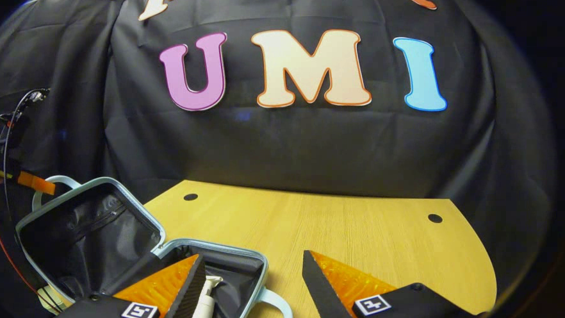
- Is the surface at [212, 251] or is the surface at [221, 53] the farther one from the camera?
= surface at [221, 53]
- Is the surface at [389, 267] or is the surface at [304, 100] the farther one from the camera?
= surface at [304, 100]
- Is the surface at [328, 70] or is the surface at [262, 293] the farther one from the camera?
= surface at [328, 70]
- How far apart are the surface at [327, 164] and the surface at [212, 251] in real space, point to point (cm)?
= 48.8
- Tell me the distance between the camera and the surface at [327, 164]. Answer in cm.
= 69.5
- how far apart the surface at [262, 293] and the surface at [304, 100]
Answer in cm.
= 61.2
